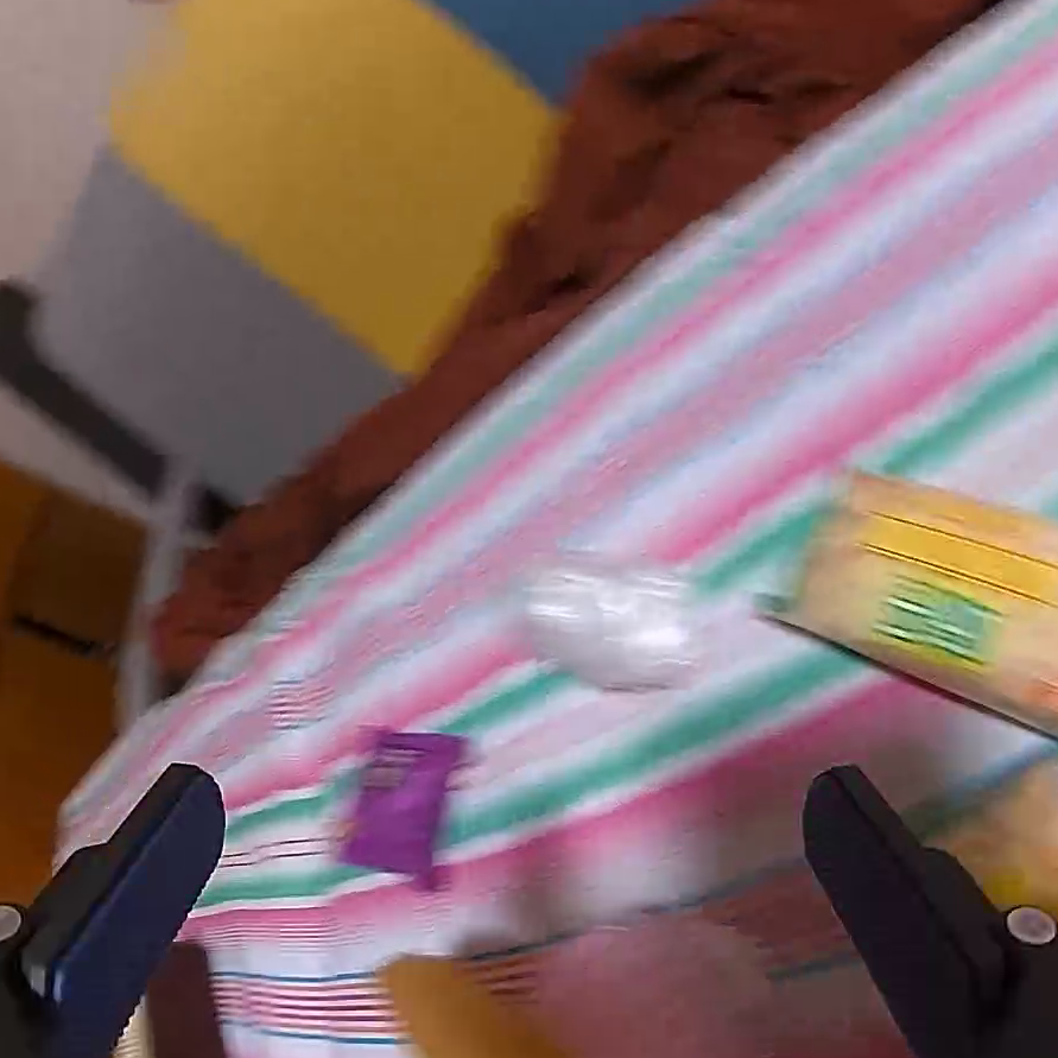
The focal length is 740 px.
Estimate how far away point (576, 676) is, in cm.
25.4
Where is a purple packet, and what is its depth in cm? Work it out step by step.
Position in the image: (392, 832)
Edge pixels: (356, 796), (443, 813)
Size in pixels = sqrt((443 - 356)^2 + (813 - 796)^2) = 89 px
Physical size: about 3.6 cm
Depth = focal length * physical size / size in pixels = 740 * 3.6 / 89 = 29.9 cm
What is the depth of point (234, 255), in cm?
81.4
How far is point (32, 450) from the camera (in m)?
1.326
